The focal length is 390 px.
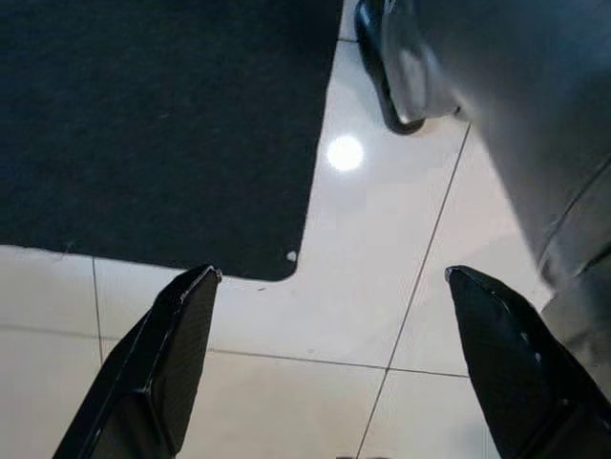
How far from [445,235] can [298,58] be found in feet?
1.236

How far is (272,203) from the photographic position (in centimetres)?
63.3

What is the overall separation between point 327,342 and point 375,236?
247 millimetres

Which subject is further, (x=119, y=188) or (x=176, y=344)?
(x=119, y=188)

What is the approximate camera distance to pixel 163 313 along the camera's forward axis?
83mm

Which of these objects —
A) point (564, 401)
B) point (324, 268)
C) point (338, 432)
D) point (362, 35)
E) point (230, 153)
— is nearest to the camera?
point (564, 401)

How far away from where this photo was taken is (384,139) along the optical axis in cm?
59.8

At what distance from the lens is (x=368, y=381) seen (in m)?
0.812

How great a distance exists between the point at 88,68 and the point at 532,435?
63.9 centimetres

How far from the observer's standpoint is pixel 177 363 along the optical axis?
79 millimetres

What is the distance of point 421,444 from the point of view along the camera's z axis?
34.91 inches

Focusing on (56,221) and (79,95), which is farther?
(56,221)

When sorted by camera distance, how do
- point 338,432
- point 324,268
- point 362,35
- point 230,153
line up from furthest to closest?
point 338,432, point 324,268, point 230,153, point 362,35

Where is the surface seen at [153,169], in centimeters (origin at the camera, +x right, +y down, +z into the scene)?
(-24.2, -8.5, 60.3)

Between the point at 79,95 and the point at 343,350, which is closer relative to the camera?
the point at 79,95

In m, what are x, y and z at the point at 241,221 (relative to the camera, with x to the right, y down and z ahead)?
(-0.112, -0.005, 0.645)

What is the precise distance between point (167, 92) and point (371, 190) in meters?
0.341

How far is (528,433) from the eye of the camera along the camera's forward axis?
0.245 feet

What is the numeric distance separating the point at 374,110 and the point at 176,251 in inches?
15.69

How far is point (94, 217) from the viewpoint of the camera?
63.2cm

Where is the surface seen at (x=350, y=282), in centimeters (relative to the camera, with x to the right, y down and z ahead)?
(7.6, 10.5, 70.6)

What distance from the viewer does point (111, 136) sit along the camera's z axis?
1.900 ft

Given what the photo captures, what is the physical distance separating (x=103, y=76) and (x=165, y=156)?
135mm
